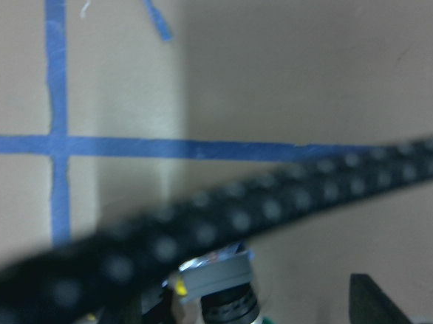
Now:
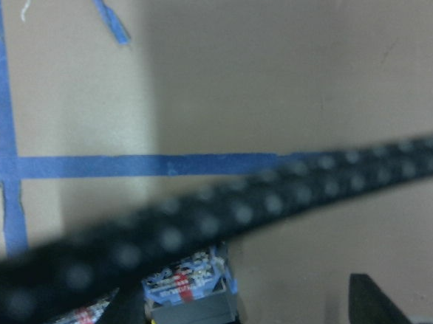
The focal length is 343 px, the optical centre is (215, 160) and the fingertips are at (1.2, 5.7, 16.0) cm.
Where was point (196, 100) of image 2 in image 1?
[226, 92]
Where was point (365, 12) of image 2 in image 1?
[381, 20]
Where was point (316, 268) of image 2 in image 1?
[324, 252]
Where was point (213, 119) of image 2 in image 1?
[239, 110]
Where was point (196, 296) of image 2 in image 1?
[222, 257]
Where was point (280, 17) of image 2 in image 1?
[305, 22]
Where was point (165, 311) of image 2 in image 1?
[194, 271]
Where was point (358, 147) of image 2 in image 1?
[365, 146]
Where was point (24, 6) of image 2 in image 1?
[85, 5]
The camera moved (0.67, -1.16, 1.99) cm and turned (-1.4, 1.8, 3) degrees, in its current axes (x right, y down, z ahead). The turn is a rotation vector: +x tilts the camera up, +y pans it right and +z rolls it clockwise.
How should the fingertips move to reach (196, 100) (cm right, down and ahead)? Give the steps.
Match in image 1: (226, 92)
Lens distortion: small
Without the rotation = (226, 92) rotated by (1.4, -1.8, -3) degrees = (211, 83)
Shift in y = 83 − 100 = -17 px
Pixels from centre = 83 − 160 = -77 px
Depth = (focal length × move down − pixels from centre × move ahead) ÷ shift = (343 × (-1.16) − (-77) × 1.99) ÷ (-17) = (-397.88 − (-153.23)) ÷ (-17) = -244.65 ÷ (-17) = 14.4 cm
Right of the camera = (x − centre x) × depth ÷ focal length = (196 − 215) × 14.4 ÷ 343 = -0.8 cm
Down from the camera = (y − centre y) × depth ÷ focal length = (100 − 160) × 14.4 ÷ 343 = -2.5 cm
From the fingertips = (right, down, depth) − fingertips = (-0.8, -2.5, 14.4) − (1.2, 5.7, 16.0) = (-2.0, -8.2, -1.6) cm
If I closed now, would that point be between the fingertips? no
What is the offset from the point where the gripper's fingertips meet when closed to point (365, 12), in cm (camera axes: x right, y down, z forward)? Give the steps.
Match in image 1: (381, 20)
Lens distortion: small
Without the rotation = (381, 20) rotated by (1.4, -1.8, -3) degrees = (362, 4)
Shift in y = 4 − 12 = -8 px, too small to triangulate
Depth by eye ≈ 15.3 cm
Right of the camera = (x − centre x) × depth ÷ focal length = (365 − 215) × 15.3 ÷ 343 = 6.7 cm
Down from the camera = (y − centre y) × depth ÷ focal length = (12 − 160) × 15.3 ÷ 343 = -6.6 cm
From the fingertips = (right, down, depth) − fingertips = (6.7, -6.6, 15.3) − (1.2, 5.7, 16.0) = (5.5, -12.3, -0.7) cm
If I closed now, would that point be between the fingertips? no
